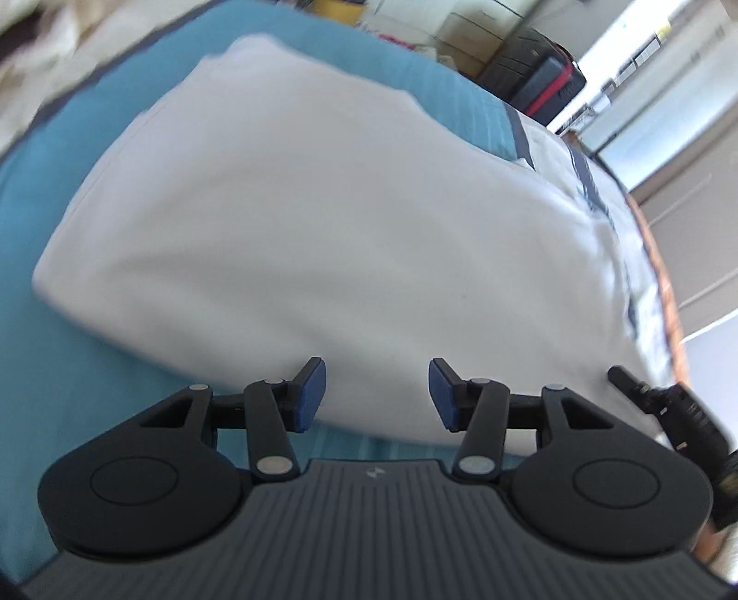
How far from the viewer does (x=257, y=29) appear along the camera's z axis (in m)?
0.374

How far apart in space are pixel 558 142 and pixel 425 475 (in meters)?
0.705

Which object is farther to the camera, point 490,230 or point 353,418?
point 490,230

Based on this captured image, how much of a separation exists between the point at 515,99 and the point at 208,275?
1.236 metres

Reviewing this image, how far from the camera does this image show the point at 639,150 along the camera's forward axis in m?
2.084

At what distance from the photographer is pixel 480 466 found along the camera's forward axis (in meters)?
0.061

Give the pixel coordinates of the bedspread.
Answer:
(60, 369)

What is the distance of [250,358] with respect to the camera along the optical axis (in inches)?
6.74

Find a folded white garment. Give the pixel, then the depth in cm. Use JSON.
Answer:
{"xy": [332, 221], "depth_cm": 23.9}

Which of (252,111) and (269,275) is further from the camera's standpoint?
(252,111)

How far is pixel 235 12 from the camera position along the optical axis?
0.380 m

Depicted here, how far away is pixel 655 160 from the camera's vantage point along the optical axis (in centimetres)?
202.8

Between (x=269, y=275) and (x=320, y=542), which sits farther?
(x=269, y=275)

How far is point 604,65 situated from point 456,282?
1.427m

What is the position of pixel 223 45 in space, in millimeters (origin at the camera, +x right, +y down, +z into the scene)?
(-190, -304, 329)

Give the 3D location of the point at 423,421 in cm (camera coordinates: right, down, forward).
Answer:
(3.0, 8.3, 19.6)

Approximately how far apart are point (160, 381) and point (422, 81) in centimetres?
50.8

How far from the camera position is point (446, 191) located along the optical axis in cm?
31.0

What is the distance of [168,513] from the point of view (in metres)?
0.042
